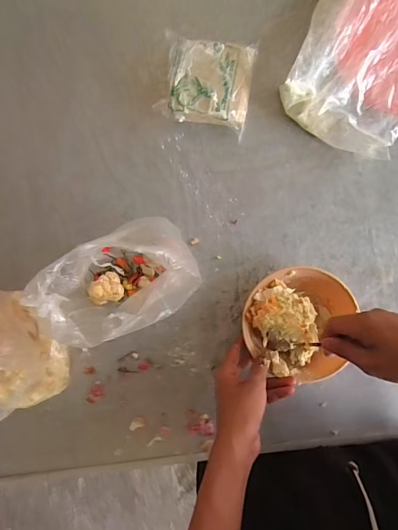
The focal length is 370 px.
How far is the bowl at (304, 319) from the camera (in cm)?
48.9
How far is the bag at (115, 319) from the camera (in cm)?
43.9
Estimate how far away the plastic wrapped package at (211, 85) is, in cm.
51.9
